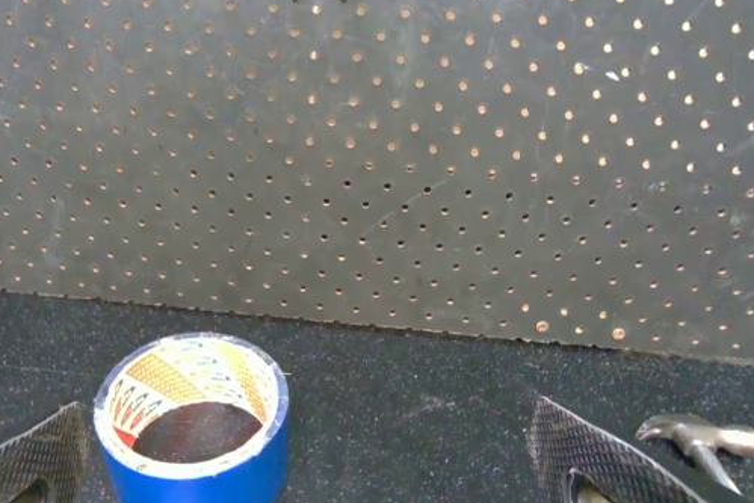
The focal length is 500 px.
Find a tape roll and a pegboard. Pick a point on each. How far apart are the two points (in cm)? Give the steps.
Tape roll: pixel (192, 398), depth: about 29.0 cm
Pegboard: pixel (454, 156), depth: about 30.3 cm
Difference across the image: about 21.3 cm
Depth difference = 30.3 - 29.0 = 1.3 cm
Total distance = sqrt(difference across the image^2 + depth difference^2) = sqrt(21.3^2 + 1.3^2) = 21.3 cm
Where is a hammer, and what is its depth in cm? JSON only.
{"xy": [698, 438], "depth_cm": 26.1}
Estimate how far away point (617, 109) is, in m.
0.280
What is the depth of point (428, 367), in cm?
32.2
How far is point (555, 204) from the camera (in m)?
0.305
